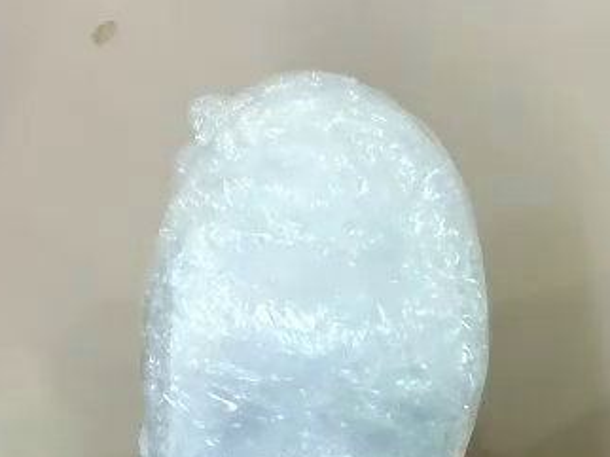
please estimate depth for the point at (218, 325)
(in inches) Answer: 3.9
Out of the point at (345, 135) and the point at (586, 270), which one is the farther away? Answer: point at (586, 270)
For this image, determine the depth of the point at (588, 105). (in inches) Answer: 13.5
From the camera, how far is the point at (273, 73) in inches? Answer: 14.1
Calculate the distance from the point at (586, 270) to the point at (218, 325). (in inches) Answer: 12.9
